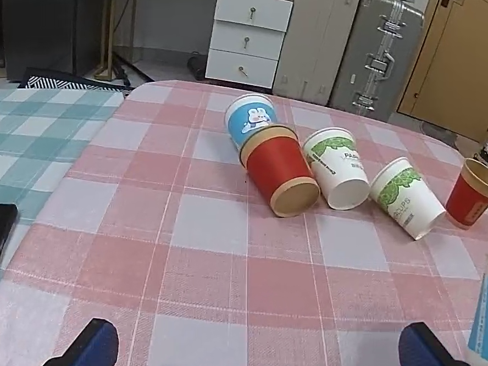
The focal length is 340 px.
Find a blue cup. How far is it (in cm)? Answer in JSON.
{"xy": [253, 114], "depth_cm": 40.6}
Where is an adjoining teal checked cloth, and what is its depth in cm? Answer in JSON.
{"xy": [23, 141], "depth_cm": 51.7}
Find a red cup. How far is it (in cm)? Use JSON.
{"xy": [478, 186], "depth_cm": 38.3}
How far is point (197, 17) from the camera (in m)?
1.75
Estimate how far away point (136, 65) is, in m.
1.85
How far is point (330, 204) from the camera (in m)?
0.39
